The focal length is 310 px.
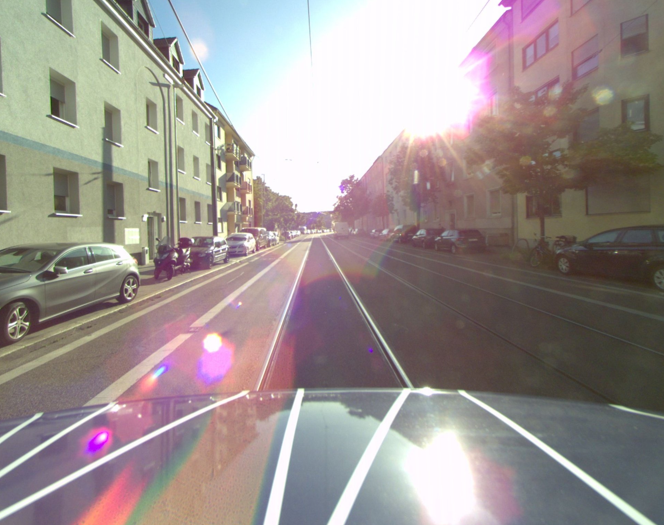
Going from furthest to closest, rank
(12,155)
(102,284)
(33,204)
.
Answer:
1. (33,204)
2. (12,155)
3. (102,284)

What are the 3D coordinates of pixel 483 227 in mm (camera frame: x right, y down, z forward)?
(10431, -2565, 23098)

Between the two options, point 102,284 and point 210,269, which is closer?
point 102,284

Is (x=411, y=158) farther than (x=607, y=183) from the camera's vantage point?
Yes

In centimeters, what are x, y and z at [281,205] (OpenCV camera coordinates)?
(-833, -914, 4865)

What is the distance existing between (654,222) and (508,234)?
26.9 feet

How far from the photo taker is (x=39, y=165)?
26.9 feet

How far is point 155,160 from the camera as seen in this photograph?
14907 millimetres

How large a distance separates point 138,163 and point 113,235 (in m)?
3.84

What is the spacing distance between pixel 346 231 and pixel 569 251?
36.3 metres

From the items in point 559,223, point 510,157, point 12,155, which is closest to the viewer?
point 12,155

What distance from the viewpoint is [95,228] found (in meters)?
10.6

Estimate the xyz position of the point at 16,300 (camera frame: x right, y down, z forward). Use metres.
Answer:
(-4.79, 0.58, 4.37)

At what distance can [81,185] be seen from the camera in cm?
987

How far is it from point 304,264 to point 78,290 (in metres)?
10.2

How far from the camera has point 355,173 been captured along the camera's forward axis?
243ft

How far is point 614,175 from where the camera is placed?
1162 centimetres

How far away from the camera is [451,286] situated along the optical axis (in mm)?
8962

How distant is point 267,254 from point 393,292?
15.8 meters

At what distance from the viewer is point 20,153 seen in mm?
7611

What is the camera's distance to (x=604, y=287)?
9.32 m

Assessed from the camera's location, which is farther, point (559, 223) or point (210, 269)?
point (559, 223)

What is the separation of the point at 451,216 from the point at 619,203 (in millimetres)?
15653
